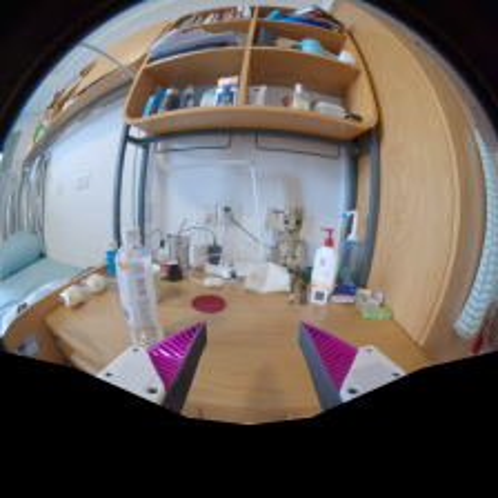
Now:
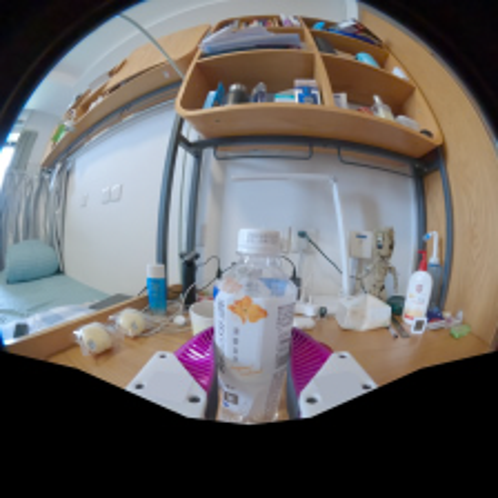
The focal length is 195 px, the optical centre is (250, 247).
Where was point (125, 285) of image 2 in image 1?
[96, 258]
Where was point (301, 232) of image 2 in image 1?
[225, 207]
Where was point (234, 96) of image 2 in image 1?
[167, 101]
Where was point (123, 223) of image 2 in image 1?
[91, 206]
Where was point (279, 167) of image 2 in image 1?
[210, 153]
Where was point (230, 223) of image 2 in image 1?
[170, 202]
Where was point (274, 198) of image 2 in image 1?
[205, 180]
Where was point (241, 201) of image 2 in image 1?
[179, 183]
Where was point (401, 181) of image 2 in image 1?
[331, 161]
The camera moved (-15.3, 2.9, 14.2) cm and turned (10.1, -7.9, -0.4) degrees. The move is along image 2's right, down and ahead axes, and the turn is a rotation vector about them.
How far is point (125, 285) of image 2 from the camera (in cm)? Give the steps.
In image 1: (96, 258)
Lens distortion: too large to triangulate
Depth: about 78.1 cm
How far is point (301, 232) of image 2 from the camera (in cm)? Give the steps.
In image 1: (225, 207)
Lens distortion: small
Corrected for the turn = (225, 207) rotated by (-10.1, 7.9, 0.4) degrees = (252, 242)
Disparity in x = 252 - 301 = -49 px
Pixels from centre = 252 - 250 = 2 px
Depth = (focal length * move right - pixels from centre * move ahead) / disparity = (195 * (-15.3) - 2 * 14.2) / (-49) = (-2983.5 - 28.4) / (-49) = -3011.9 / (-49) = 61.5 cm
